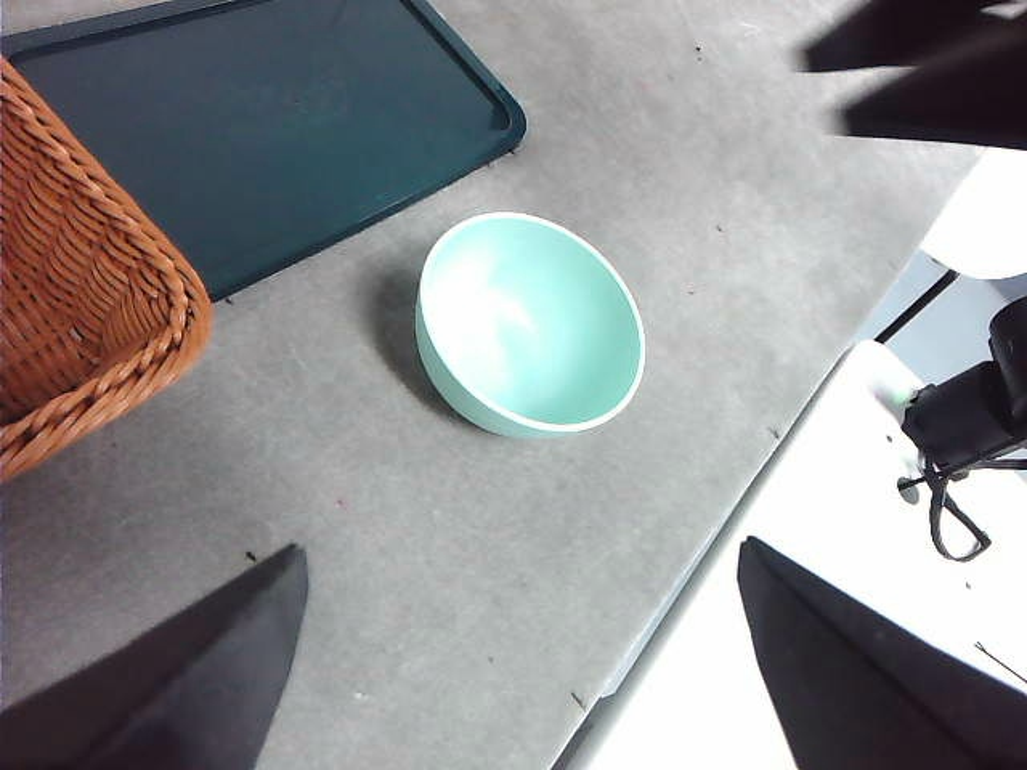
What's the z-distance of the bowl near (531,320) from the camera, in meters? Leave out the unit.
0.423
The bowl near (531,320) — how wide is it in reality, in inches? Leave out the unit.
4.7
